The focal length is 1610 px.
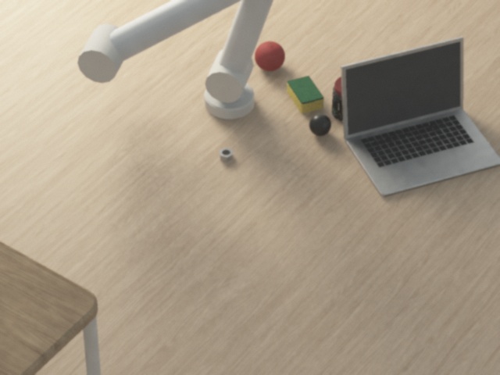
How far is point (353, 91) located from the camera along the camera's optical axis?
3996 mm

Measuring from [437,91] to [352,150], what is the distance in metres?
0.273

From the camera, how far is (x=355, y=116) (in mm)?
4035

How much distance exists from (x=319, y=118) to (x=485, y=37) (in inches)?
24.51

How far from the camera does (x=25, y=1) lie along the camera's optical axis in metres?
4.478

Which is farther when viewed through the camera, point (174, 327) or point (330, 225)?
point (330, 225)

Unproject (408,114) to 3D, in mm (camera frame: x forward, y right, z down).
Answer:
(4092, 404, -185)

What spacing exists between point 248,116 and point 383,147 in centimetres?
36.3

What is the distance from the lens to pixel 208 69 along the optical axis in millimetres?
4272

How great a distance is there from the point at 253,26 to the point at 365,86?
1.045ft

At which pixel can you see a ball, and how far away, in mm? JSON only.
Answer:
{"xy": [319, 124], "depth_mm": 4040}

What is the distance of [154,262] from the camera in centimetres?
374.8

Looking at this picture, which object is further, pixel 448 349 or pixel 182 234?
pixel 182 234

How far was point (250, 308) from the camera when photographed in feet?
11.960

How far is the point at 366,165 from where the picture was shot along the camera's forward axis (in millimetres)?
3985

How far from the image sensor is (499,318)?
11.922 ft

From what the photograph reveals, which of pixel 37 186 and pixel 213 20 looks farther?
pixel 213 20

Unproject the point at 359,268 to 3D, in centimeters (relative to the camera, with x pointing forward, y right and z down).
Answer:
(374.3, 25.5, 18.8)

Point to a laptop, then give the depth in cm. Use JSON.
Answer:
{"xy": [412, 119], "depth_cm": 410.4}
